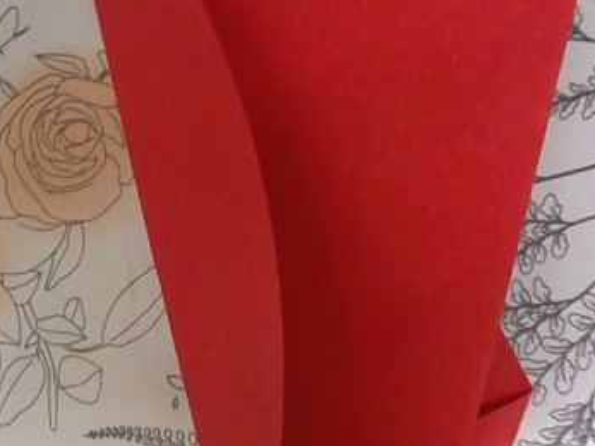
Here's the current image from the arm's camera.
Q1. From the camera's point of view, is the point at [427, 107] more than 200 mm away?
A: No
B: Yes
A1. A: No

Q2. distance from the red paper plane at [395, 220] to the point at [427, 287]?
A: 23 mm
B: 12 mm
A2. B: 12 mm

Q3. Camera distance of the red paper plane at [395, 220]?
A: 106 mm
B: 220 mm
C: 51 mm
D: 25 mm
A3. A: 106 mm

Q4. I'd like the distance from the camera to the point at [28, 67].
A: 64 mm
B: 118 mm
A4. B: 118 mm

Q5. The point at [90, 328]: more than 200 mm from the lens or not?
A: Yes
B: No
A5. B: No

